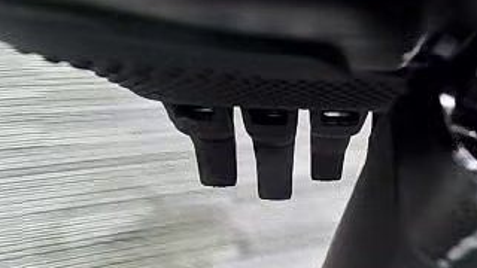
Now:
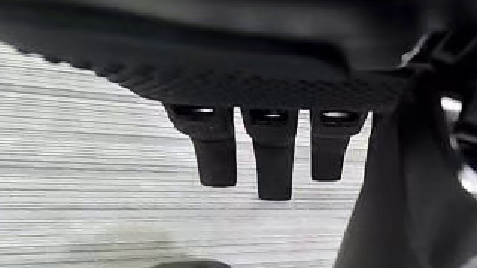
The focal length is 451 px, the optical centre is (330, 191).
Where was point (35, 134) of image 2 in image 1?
out of view
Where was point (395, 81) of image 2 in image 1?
on the gripper
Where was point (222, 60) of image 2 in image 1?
on the gripper
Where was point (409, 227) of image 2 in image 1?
on the gripper
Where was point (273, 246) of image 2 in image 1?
out of view
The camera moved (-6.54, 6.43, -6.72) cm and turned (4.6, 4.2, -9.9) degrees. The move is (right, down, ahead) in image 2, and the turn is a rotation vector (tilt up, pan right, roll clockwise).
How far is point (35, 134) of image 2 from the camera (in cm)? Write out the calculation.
Same point in image 1: out of view, so can't triangulate
Depth by eye: about 54.9 cm
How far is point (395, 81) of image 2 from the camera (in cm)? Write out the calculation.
Same point in image 1: it moves with the camera, so can't triangulate
Depth by eye: about 7.6 cm
